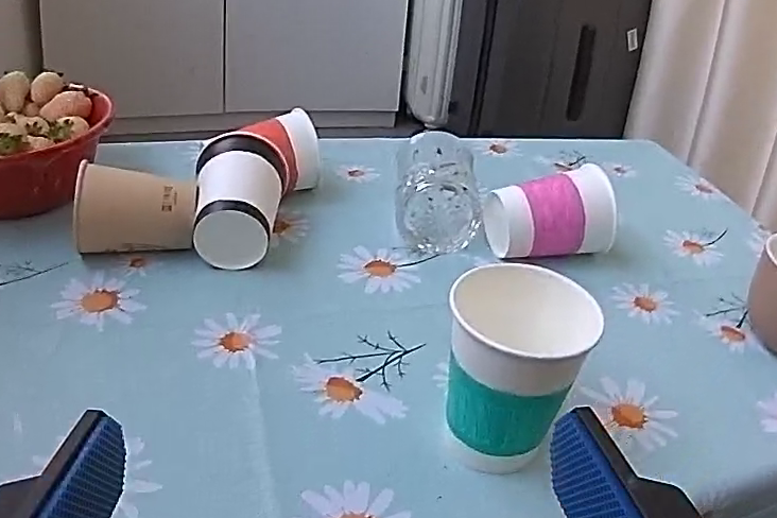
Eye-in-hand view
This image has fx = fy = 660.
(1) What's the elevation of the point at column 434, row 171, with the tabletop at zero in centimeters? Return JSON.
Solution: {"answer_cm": 6.2}
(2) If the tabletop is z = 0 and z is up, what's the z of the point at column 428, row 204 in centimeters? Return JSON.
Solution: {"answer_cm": 4.1}
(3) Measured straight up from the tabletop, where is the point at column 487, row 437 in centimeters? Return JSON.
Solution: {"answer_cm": 2.8}
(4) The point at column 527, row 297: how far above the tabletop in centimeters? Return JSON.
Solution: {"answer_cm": 7.8}
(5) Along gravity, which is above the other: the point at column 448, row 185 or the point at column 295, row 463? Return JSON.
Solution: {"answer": "point at column 448, row 185"}
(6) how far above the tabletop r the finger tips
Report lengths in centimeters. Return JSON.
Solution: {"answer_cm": 16.6}
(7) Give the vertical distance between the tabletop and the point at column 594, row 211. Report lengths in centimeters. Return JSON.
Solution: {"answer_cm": 5.2}
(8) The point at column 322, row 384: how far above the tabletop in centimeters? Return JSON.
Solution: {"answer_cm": 0.0}
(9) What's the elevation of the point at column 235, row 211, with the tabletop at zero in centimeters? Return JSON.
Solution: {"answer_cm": 5.1}
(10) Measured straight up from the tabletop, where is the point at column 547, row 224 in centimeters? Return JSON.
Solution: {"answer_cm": 4.0}
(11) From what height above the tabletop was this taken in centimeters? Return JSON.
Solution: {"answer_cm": 26.3}
